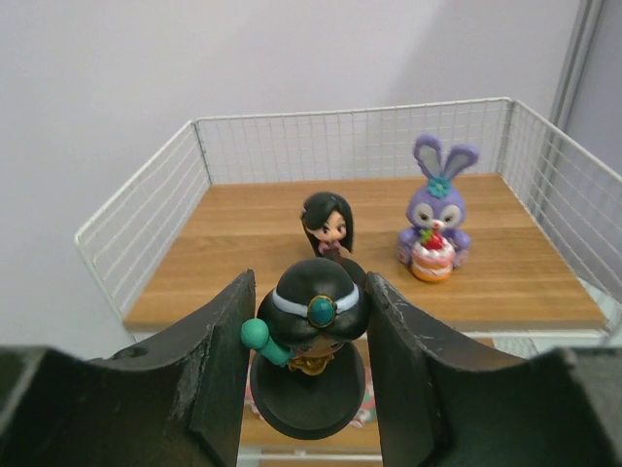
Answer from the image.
Input: Camera-to-spot at pixel (x=18, y=313) range, in mm?
Output: approximately 558 mm
Input: Need the camera-distance difference: the spot at pixel (x=65, y=236) minus the spot at pixel (x=445, y=207). Measure in mm.
Output: approximately 293 mm
Input: Is it the spot at pixel (x=387, y=359) or the spot at pixel (x=197, y=66) that's closer to the camera?
Output: the spot at pixel (x=387, y=359)
Input: As seen in the photo, which lies farther from the camera: the spot at pixel (x=178, y=111) or the spot at pixel (x=226, y=407)?
Output: the spot at pixel (x=178, y=111)
